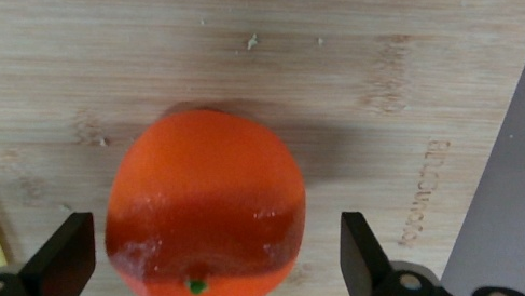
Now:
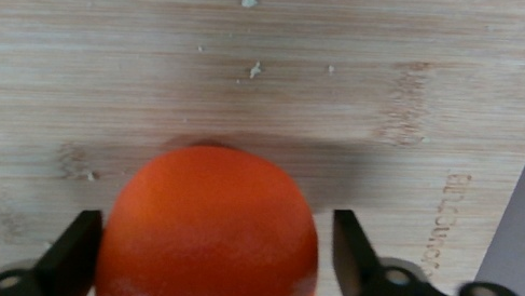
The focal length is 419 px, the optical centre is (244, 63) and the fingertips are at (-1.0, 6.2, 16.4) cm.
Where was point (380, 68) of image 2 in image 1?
[364, 40]
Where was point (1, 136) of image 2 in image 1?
[22, 104]
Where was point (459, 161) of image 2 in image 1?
[439, 128]
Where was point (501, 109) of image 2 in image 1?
[475, 79]
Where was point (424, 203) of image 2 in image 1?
[407, 168]
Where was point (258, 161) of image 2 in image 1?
[253, 128]
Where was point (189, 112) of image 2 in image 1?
[192, 82]
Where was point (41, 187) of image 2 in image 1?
[57, 152]
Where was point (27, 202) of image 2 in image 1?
[44, 166]
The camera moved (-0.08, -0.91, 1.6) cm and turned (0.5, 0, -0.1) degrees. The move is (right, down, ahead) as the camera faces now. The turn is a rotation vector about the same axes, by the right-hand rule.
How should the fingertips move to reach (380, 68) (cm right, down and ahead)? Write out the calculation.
In image 1: (364, 40)
Lens distortion: small
Corrected for the turn = (364, 40) rotated by (-0.5, 0, 0.1) degrees = (364, 44)
Parallax in y = 44 - 68 = -24 px
Pixels from centre = 44 - 63 = -19 px
Depth = (focal length * move down - pixels from centre * move ahead) / parallax = (419 * (-0.91) - (-19) * 1.6) / (-24) = (-381.29 - (-30.4)) / (-24) = -350.89 / (-24) = 14.6 cm
Right of the camera = (x - centre x) * depth / focal length = (380 - 244) * 14.6 / 419 = 4.7 cm
Down from the camera = (y - centre y) * depth / focal length = (68 - 63) * 14.6 / 419 = 0.2 cm
From the fingertips = (right, down, depth) - fingertips = (4.7, 0.2, 14.6) - (-1.0, 6.2, 16.4) = (5.7, -6.0, -1.8) cm
Between the fingers? no
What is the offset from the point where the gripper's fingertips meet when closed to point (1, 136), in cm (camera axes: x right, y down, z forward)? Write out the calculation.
In image 1: (22, 104)
Lens distortion: small
Corrected for the turn = (22, 104) rotated by (-0.5, 0, 0.1) degrees = (22, 107)
Parallax in y = 107 - 136 = -29 px
Pixels from centre = 107 - 63 = 44 px
Depth = (focal length * move down - pixels from centre * move ahead) / parallax = (419 * (-0.91) - 44 * 1.6) / (-29) = (-381.29 - 70.4) / (-29) = -451.69 / (-29) = 15.6 cm
Right of the camera ≈ -9.2 cm
Down from the camera ≈ 2.8 cm
From the fingertips = (right, down, depth) - fingertips = (-9.2, 2.8, 15.6) - (-1.0, 6.2, 16.4) = (-8.2, -3.4, -0.8) cm
Between the fingers? no
